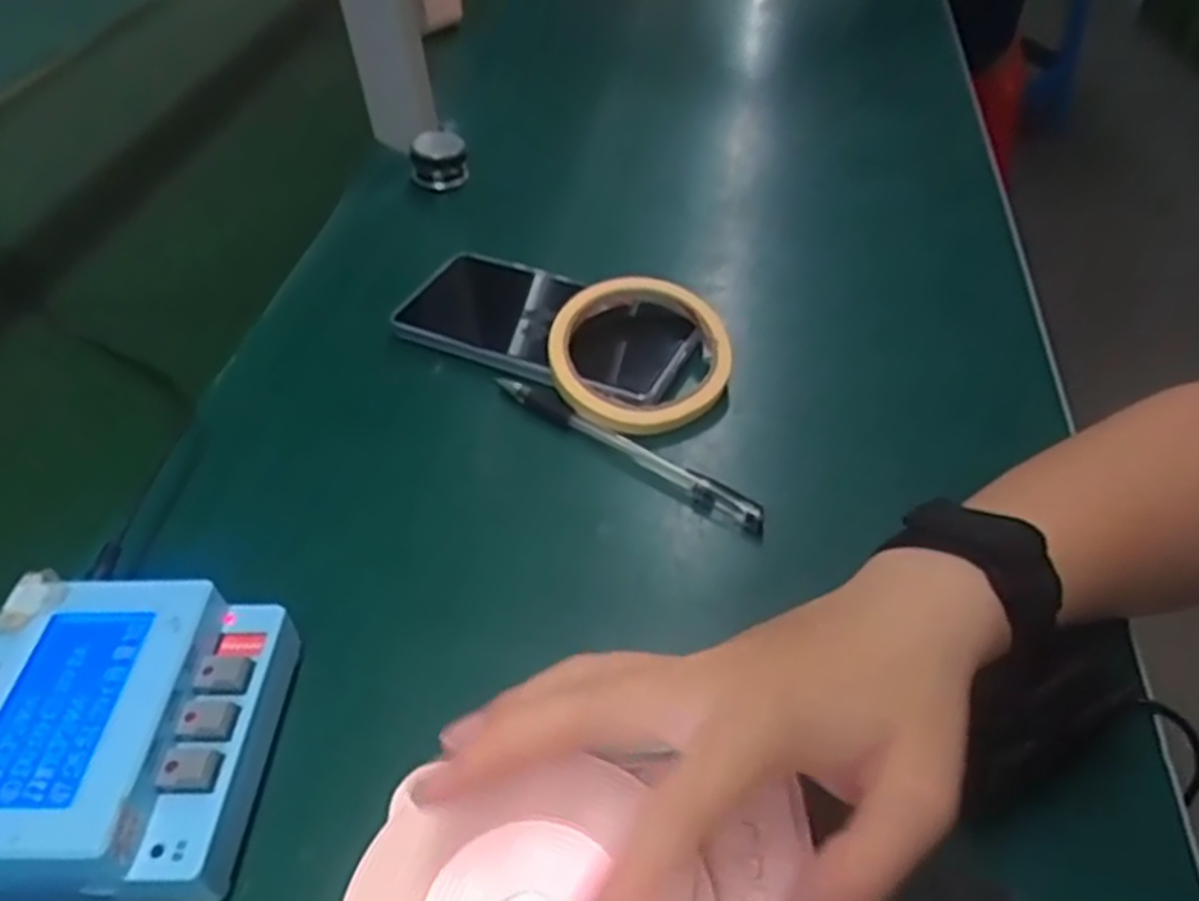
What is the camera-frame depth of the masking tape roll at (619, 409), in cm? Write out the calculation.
Edges: (546, 352), (732, 352)
True span parallel to the image plane ≈ 9.7 cm
Span in the image = 732 - 546 = 186 px
Focal length ≈ 880 px
Distance = focal length * true span / span in the image = 880 * 9.7 / 186 = 45.9 cm
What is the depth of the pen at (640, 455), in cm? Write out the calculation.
Edges: (499, 377), (763, 523)
True span parallel to the image plane ≈ 14.7 cm
Span in the image = sqrt((763 - 499)^2 + (523 - 377)^2) = 302 px
Distance = focal length * true span / span in the image = 880 * 14.7 / 302 = 42.8 cm
